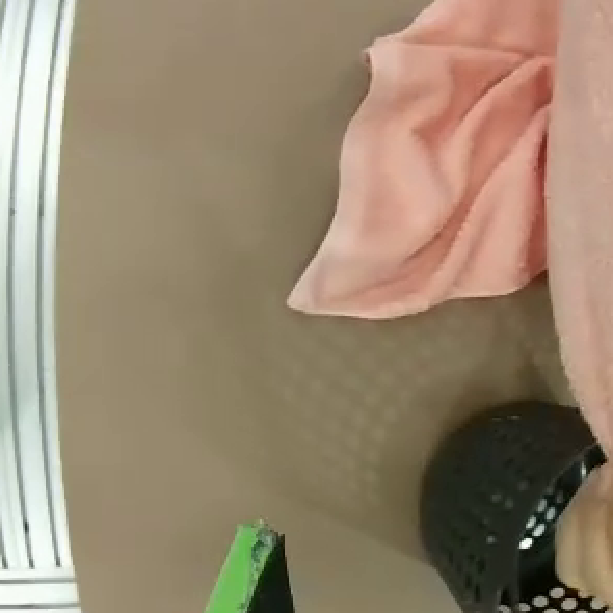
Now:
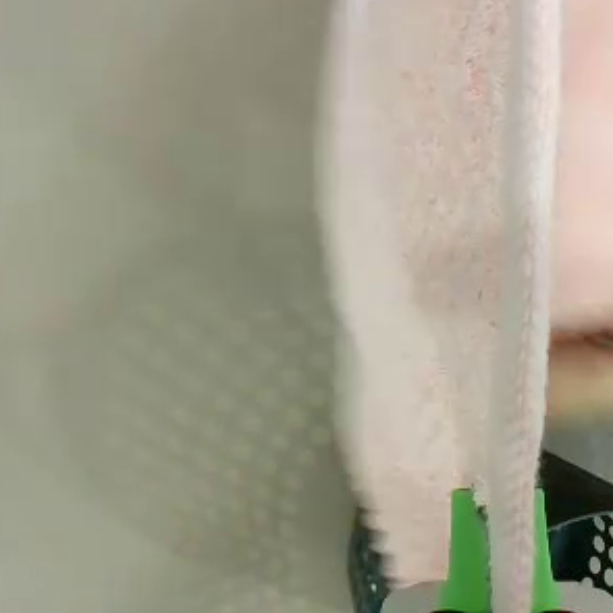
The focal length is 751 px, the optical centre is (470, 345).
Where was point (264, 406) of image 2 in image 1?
[363, 367]
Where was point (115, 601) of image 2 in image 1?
[215, 539]
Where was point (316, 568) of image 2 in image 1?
[390, 513]
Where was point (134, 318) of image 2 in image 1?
[267, 286]
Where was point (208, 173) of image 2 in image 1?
[337, 175]
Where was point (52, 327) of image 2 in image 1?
[197, 287]
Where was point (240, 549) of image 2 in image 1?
[329, 493]
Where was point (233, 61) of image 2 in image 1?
[362, 90]
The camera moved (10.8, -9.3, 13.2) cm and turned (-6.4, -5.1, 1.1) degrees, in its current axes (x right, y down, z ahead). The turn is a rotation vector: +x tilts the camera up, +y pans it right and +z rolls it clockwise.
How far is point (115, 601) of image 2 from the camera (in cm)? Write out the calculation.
Same point in image 1: (215, 539)
Lens distortion: too large to triangulate
Depth by eye ≈ 50.0 cm
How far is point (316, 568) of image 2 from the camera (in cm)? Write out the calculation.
Same point in image 1: (390, 513)
Lens distortion: too large to triangulate
Depth by eye ≈ 55.2 cm
